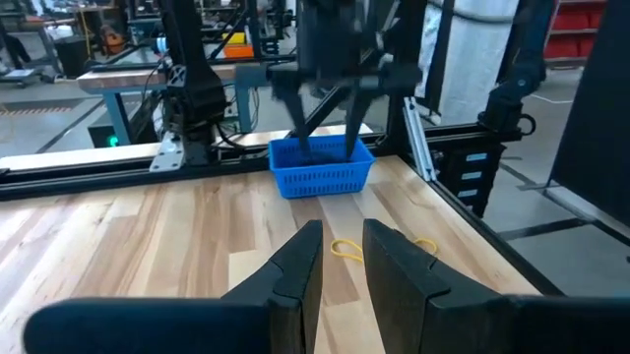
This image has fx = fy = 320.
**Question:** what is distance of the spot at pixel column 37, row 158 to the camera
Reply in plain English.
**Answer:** Measured from the camera, the spot at pixel column 37, row 158 is 60.3 centimetres away.

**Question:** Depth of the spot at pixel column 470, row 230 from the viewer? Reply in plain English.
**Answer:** The camera depth at the spot at pixel column 470, row 230 is 41.1 centimetres.

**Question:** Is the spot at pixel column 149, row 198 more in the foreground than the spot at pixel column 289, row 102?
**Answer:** Nope

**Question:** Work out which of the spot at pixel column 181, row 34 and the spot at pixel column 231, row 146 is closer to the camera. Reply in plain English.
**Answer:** From the camera's viewpoint, the closer of the spot at pixel column 181, row 34 and the spot at pixel column 231, row 146 is the spot at pixel column 181, row 34.

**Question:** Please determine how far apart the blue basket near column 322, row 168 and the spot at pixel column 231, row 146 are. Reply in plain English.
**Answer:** The spot at pixel column 231, row 146 lies at a distance from the blue basket near column 322, row 168 of about 22.0 centimetres.

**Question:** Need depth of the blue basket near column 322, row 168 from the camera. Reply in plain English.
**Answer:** The distance from the camera to the blue basket near column 322, row 168 is 45.8 centimetres.

